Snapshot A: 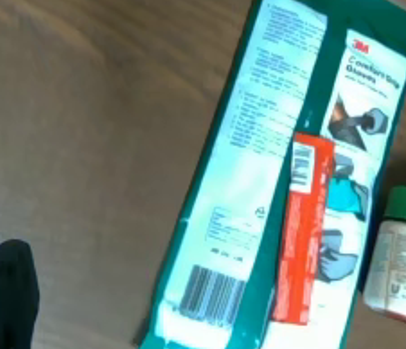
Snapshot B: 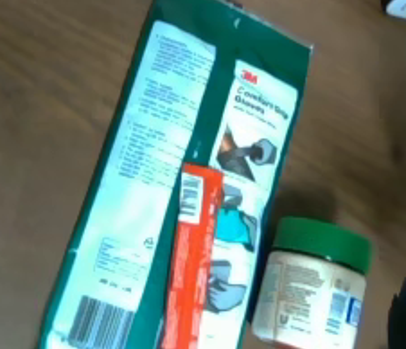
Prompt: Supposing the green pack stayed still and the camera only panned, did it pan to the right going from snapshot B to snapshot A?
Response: No.

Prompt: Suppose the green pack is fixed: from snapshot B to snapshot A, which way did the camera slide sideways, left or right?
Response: Left.

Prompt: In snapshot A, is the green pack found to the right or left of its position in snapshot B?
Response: Right.

